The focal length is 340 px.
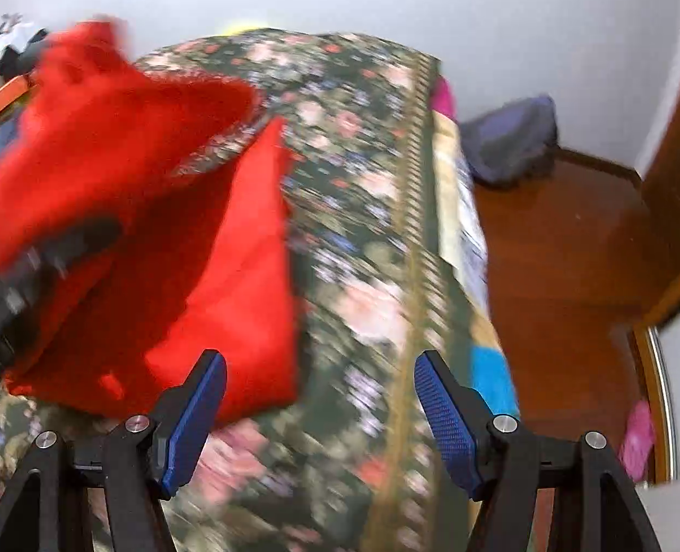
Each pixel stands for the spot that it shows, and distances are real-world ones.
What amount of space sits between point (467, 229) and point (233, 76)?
506mm

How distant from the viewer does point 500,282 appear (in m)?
0.955

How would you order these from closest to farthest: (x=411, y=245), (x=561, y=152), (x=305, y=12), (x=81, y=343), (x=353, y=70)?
(x=81, y=343) → (x=411, y=245) → (x=353, y=70) → (x=305, y=12) → (x=561, y=152)

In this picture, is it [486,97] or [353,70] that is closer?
[353,70]

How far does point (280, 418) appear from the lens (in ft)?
0.586

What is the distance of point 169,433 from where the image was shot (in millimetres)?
66

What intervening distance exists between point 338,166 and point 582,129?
1.532m

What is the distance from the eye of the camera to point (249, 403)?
16.8 cm

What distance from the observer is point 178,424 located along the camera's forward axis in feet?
0.229

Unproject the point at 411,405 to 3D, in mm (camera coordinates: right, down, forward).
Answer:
(48, 86, 209)

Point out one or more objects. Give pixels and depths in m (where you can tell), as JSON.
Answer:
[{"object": "dark floral spread", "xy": [372, 218]}, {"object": "grey bag", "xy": [513, 142], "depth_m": 1.073}]

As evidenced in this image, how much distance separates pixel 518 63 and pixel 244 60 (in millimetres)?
1183

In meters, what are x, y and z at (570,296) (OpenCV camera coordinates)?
(0.760, 0.069, 0.914)

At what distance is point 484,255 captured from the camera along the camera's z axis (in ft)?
1.863

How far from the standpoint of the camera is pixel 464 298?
0.954ft

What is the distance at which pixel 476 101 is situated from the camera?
1252mm

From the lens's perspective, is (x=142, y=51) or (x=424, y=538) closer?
(x=424, y=538)

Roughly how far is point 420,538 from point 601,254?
1.343m
